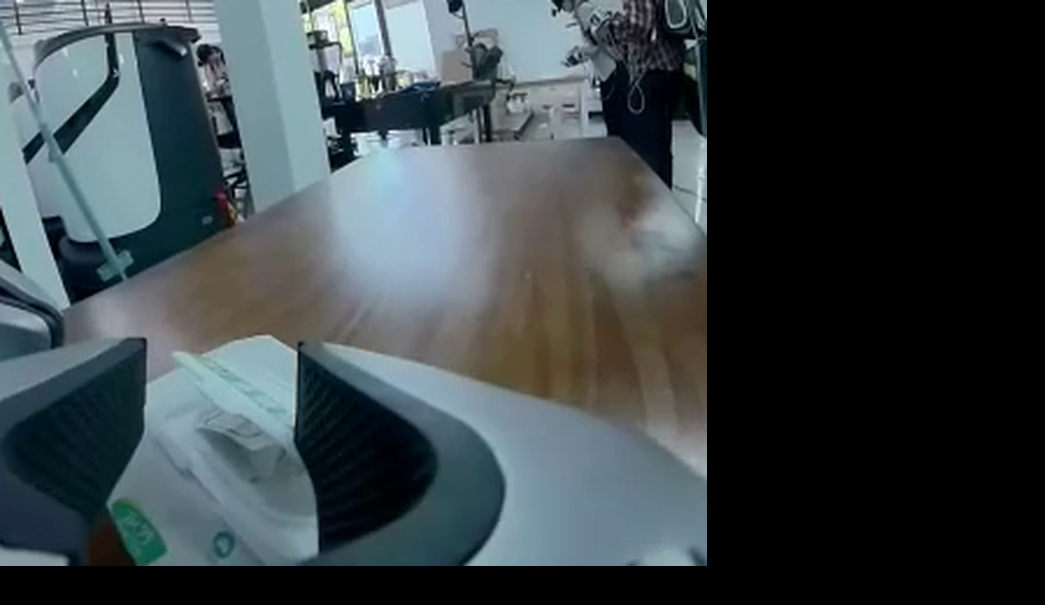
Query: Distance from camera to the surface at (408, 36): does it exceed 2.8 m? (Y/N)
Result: Y
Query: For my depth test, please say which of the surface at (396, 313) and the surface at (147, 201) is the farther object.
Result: The surface at (147, 201)
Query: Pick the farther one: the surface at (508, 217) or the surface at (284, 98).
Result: The surface at (284, 98)
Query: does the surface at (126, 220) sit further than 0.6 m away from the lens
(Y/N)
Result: Y
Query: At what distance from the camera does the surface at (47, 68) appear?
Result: 0.763 m
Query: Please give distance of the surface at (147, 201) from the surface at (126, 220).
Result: 0.110 m
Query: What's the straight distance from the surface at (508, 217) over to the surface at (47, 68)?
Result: 1.452 m
